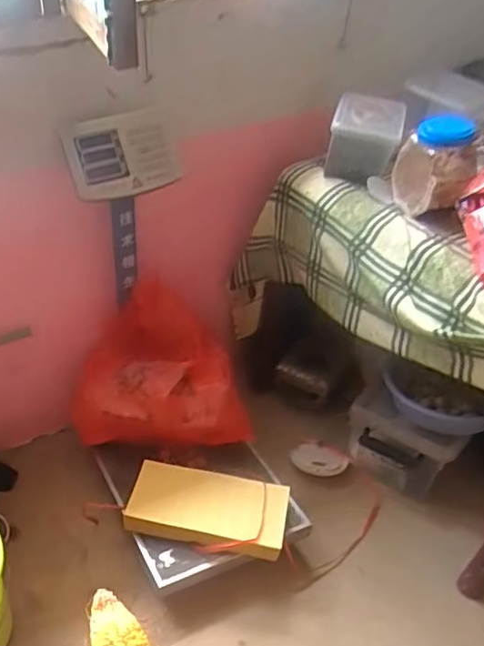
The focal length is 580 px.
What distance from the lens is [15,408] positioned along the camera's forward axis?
162.6 centimetres

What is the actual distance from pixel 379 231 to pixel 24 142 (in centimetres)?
80.7

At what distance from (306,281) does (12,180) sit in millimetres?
767

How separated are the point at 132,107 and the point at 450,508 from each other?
131.8 centimetres

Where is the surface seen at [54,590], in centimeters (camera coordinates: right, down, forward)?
(-47.7, 68.4, 134.8)

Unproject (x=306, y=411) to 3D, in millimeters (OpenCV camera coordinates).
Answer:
(196, 288, 1859)

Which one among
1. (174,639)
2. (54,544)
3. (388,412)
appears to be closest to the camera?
(174,639)

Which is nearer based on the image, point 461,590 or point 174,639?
point 174,639

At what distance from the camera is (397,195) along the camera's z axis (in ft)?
4.918

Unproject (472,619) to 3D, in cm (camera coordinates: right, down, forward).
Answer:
(55.7, 72.0, 139.4)

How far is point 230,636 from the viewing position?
1.296 m

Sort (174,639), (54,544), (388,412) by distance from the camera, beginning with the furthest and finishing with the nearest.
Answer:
(388,412) > (54,544) > (174,639)

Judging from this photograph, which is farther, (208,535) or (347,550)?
(347,550)

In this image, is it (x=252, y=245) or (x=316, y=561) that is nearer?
(x=316, y=561)

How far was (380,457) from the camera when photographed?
1701mm

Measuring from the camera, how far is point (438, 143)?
1.387 m

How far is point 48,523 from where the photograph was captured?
1.467m

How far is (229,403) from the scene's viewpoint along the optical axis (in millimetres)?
1547

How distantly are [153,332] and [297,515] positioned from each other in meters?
0.613

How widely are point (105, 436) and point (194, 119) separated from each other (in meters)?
0.826

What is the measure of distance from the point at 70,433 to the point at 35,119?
846 millimetres

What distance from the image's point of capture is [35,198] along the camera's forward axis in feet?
4.569

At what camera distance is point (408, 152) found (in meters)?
1.416
